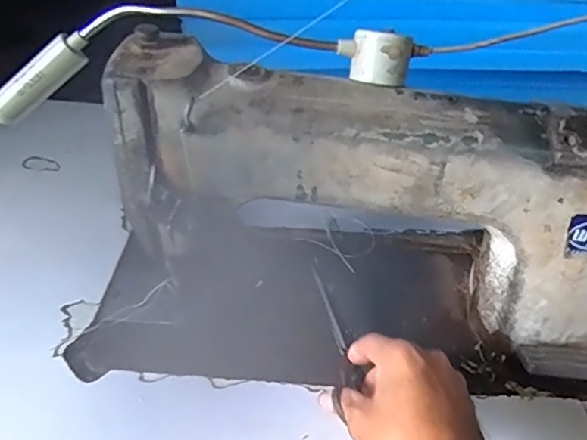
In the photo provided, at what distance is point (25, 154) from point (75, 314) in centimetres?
27.1

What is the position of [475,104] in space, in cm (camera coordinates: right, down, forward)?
(12.2, -7.7, 35.7)

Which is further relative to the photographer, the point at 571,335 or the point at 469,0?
the point at 469,0

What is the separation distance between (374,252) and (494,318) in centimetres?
16.0

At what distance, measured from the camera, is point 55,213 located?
622 mm

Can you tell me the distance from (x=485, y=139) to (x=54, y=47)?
0.300 metres

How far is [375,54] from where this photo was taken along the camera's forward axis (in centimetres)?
35.9

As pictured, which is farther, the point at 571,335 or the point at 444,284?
the point at 444,284

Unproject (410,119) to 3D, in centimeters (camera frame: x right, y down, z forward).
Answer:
(7.6, -6.5, 34.6)

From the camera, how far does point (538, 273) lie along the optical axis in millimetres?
399

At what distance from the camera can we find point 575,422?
422 millimetres

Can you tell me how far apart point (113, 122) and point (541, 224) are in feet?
0.976

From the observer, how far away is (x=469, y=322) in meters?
0.509

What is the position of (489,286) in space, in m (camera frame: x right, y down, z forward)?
(0.167, 0.056, 0.446)

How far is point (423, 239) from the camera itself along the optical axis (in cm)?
58.8

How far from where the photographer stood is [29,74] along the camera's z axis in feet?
1.289

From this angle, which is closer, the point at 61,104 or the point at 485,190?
the point at 485,190

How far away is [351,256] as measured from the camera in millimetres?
568

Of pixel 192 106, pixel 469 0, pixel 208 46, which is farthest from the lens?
pixel 469 0

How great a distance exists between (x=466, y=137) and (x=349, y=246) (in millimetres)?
255

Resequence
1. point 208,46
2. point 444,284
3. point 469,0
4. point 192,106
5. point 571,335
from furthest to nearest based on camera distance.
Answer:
point 469,0 → point 444,284 → point 571,335 → point 208,46 → point 192,106

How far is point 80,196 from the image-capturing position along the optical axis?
637mm

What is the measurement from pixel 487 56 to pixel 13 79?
1.753 ft
